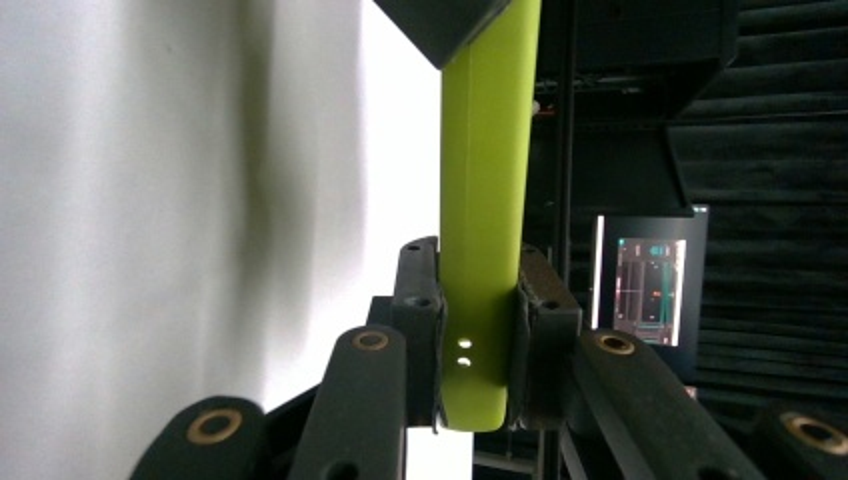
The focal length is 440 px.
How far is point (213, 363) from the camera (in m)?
0.11
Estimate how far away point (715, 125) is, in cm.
160.9
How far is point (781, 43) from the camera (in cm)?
153.4
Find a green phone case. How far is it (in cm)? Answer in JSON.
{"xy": [487, 79], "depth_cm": 7.1}
